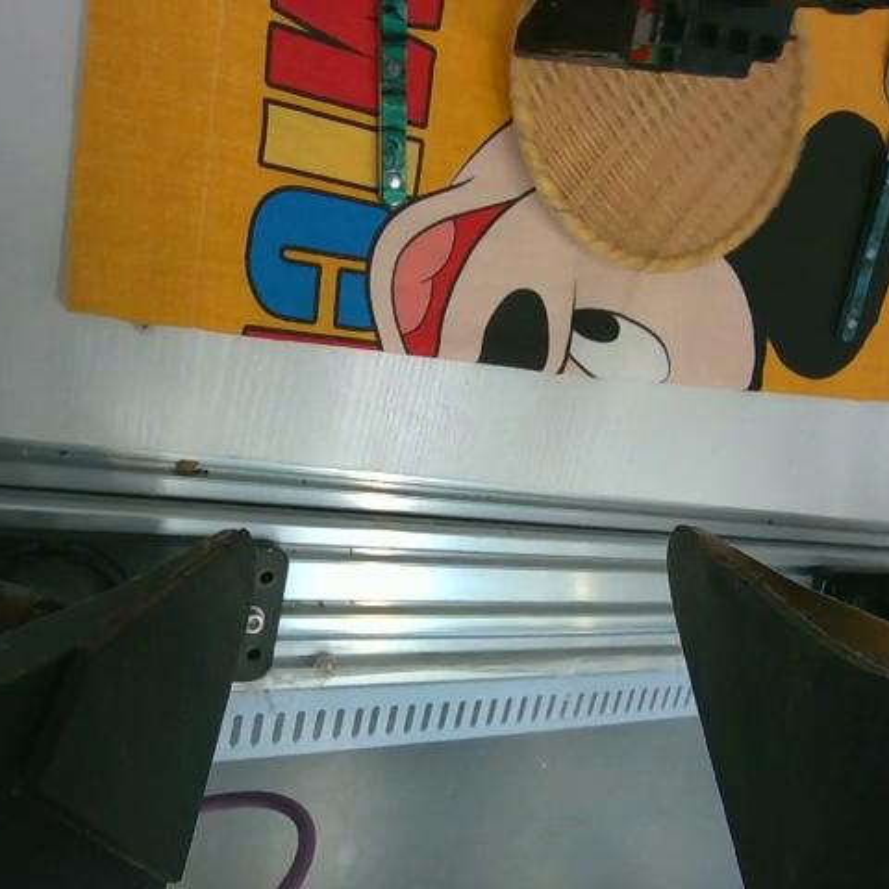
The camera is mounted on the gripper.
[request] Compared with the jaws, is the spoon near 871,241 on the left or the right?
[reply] right
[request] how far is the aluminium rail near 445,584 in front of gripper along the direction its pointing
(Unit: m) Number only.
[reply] 0.118
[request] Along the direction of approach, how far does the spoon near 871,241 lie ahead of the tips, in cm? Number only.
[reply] 32.4
